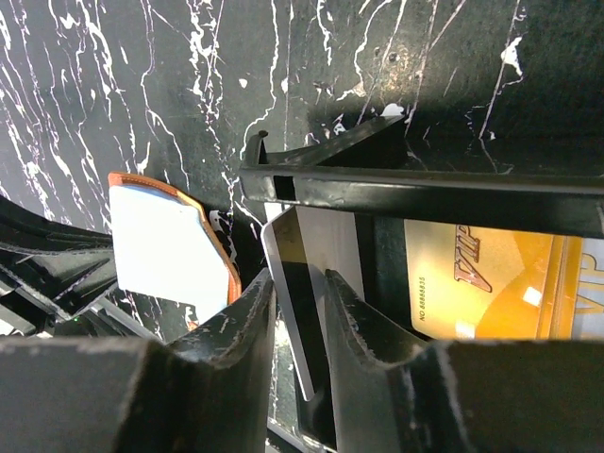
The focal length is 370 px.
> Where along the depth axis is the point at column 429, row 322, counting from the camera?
0.165 metres
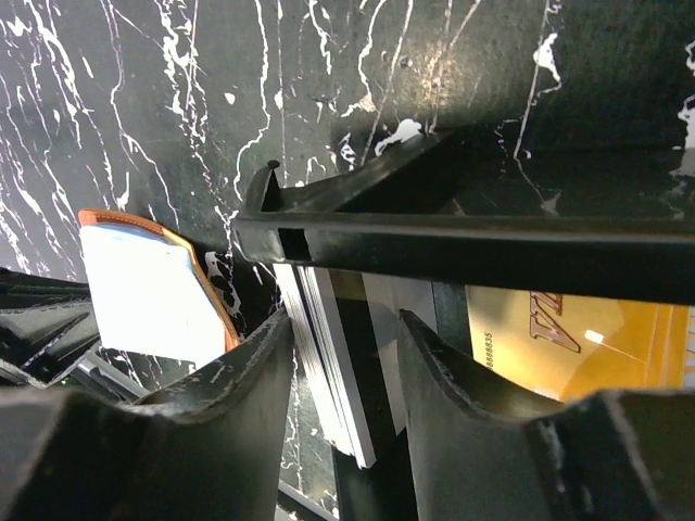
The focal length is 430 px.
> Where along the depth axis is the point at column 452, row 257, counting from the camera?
0.065 metres
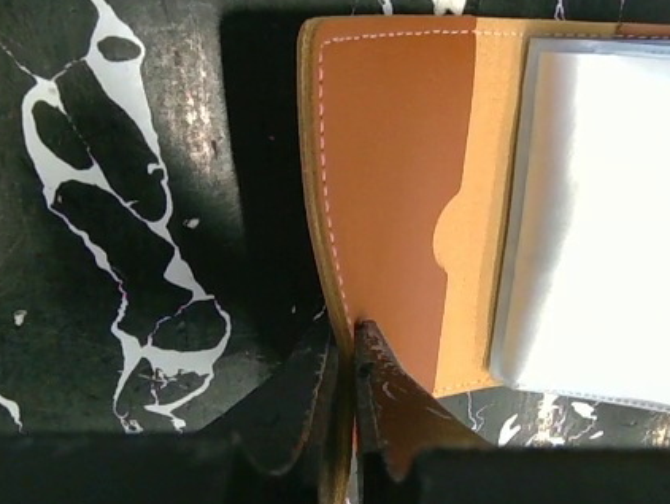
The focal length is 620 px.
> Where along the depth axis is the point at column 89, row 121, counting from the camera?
0.120 metres
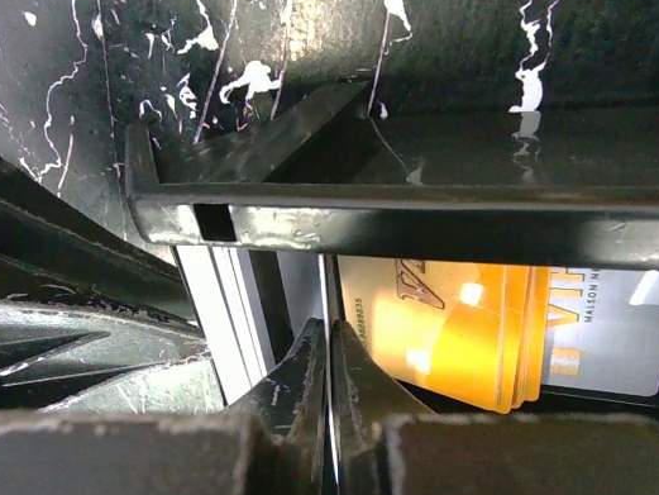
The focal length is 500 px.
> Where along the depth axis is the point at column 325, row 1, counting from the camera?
0.134 metres
